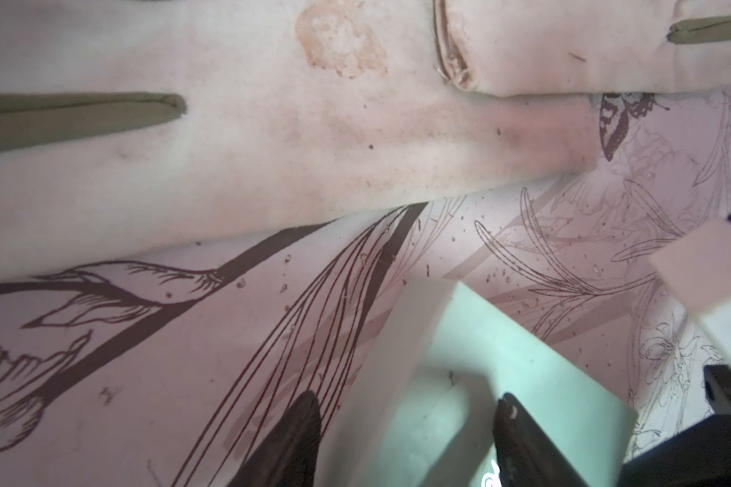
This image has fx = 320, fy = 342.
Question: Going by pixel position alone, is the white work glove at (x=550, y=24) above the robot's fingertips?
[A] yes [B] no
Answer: A

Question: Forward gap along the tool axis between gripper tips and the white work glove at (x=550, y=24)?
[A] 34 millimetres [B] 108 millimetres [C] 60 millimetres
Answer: B

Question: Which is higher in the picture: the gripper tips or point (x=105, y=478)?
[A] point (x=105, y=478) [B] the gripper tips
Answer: B

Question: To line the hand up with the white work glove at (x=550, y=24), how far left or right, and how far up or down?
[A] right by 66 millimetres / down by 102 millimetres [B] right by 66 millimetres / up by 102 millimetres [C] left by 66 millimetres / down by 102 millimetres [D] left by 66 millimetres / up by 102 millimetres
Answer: B

